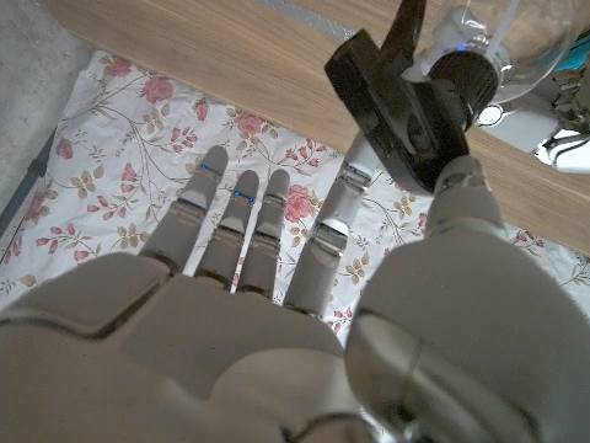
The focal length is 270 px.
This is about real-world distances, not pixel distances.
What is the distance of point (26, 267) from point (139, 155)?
0.274 meters

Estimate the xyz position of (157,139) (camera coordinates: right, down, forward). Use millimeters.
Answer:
(-288, -157, 558)

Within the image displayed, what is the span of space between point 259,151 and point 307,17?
27.6 cm

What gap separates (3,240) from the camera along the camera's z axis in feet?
1.574

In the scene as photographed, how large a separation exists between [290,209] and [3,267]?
54.0 cm

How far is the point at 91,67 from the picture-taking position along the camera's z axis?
1.792 ft

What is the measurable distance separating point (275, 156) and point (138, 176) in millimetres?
287

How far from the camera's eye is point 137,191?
21.10 inches

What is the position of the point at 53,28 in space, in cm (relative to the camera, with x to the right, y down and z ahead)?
(-47.0, -34.5, 51.3)

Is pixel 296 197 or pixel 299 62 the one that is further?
pixel 296 197

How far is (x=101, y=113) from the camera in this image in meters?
0.531

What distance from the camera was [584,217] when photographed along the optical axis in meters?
0.566

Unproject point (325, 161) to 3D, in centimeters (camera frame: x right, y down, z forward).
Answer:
(6.5, -12.3, 62.1)

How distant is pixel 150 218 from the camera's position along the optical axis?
538 mm

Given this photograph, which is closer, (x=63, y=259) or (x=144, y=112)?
(x=63, y=259)

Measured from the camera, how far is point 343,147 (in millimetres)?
603

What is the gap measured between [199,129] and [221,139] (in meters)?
0.050

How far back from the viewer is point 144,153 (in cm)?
54.7

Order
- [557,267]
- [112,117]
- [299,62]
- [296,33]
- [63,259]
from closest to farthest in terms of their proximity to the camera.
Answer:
[296,33] → [299,62] → [63,259] → [112,117] → [557,267]

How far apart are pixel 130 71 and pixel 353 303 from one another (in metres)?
0.648

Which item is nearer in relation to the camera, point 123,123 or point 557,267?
point 123,123

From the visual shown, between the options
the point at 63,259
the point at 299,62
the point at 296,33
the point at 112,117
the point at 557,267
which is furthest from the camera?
the point at 557,267

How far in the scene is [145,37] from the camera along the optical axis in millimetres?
483
